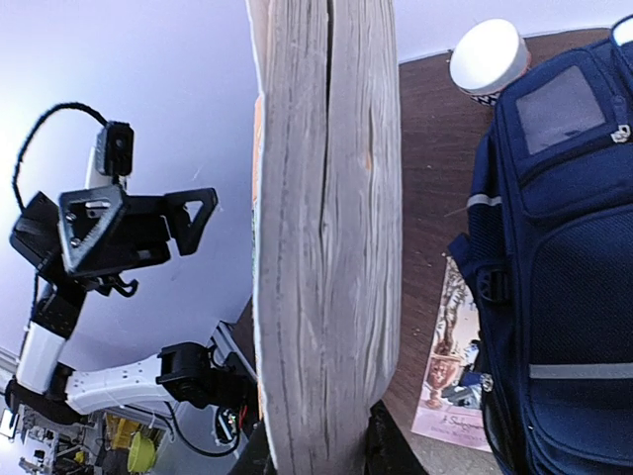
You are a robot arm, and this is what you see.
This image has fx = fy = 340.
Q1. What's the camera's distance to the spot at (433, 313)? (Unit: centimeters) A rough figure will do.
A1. 35

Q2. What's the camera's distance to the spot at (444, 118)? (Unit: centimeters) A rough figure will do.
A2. 49

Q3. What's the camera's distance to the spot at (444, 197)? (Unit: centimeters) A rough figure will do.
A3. 42

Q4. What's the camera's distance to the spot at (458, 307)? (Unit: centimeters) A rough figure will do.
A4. 33

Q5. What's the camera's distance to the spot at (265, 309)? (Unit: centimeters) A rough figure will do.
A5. 6

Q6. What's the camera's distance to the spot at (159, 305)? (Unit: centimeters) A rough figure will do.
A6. 62

